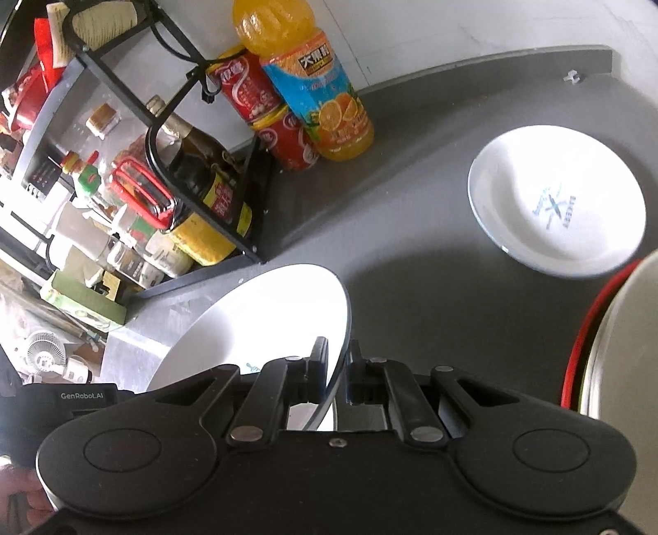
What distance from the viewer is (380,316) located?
264 millimetres

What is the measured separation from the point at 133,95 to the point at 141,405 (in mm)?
274

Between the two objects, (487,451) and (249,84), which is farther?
(249,84)

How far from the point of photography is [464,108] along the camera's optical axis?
1.120 feet

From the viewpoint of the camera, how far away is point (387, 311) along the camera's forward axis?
0.864 feet

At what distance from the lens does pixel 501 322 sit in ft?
0.708

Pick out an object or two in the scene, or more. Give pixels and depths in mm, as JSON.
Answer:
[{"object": "orange juice bottle", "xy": [316, 90], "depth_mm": 288}, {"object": "white bowl", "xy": [554, 202], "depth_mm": 229}]

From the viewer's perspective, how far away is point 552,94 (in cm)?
29.2

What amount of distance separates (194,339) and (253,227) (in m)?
0.188

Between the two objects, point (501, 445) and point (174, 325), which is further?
point (174, 325)

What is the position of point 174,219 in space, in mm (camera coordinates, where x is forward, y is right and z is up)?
(293, -177, 56)

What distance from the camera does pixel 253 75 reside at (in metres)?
0.300

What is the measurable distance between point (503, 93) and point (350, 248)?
30.9 cm

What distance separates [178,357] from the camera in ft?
0.669

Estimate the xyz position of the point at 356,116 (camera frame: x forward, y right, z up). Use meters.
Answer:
(0.334, 0.021, 0.185)

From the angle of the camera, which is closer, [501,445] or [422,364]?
[501,445]

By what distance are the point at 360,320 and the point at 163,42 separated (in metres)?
0.355

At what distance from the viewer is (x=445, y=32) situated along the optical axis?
11.38 inches
